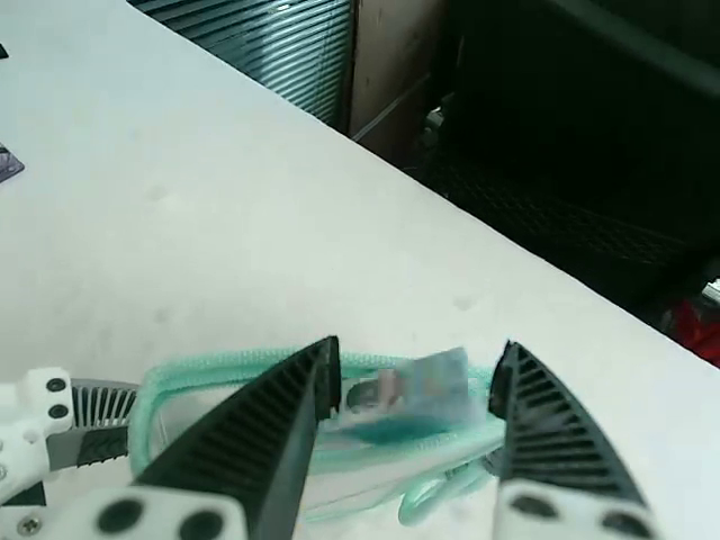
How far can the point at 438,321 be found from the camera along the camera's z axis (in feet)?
1.348

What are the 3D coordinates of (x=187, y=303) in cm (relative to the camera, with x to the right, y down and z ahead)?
(-13.8, 2.5, 38.2)

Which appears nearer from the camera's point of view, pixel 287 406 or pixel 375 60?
pixel 287 406

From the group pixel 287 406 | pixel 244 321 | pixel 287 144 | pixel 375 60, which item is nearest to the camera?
pixel 287 406

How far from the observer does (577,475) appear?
83mm

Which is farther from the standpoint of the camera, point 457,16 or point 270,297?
point 457,16

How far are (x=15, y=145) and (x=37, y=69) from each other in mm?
123

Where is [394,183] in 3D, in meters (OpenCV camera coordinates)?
(0.023, -0.087, 0.508)

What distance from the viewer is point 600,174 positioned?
0.615 m

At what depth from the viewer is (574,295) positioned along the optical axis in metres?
0.458

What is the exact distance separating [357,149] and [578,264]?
39.5 centimetres

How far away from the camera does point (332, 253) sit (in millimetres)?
436

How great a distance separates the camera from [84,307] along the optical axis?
1.198 ft

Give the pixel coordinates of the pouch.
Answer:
(338, 478)

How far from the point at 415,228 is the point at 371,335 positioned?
0.421 ft

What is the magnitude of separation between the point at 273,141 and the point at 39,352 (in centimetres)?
28.6

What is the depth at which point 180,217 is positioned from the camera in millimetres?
433

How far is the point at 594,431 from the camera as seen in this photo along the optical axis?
9.3 centimetres
